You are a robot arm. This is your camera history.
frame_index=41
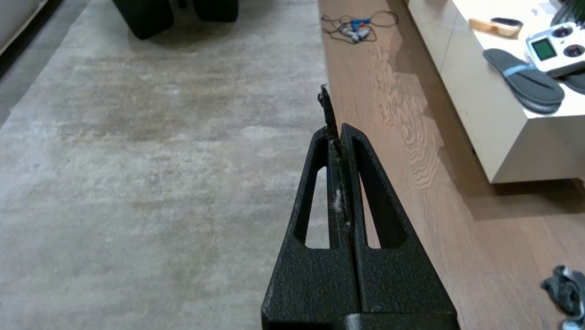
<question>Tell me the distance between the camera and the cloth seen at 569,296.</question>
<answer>Somewhere near 37.8 inches.</answer>
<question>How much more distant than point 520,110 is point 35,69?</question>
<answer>My estimate is 35.0 inches.</answer>
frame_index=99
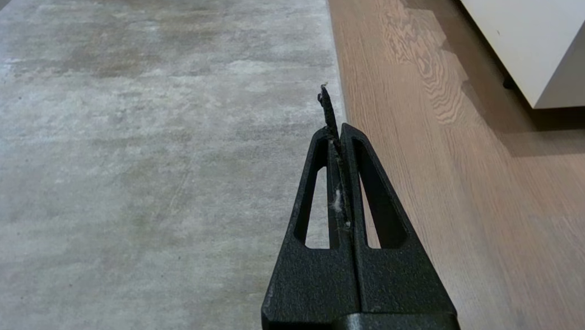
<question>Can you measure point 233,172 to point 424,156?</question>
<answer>The distance is about 19.9 inches.</answer>
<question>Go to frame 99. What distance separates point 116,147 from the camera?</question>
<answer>Maybe 40.7 inches.</answer>
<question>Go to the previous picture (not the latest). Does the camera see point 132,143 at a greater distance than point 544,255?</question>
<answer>yes</answer>
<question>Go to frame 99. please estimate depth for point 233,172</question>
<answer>Estimated at 37.6 inches.</answer>
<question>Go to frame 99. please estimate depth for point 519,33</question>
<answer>Maybe 36.0 inches.</answer>
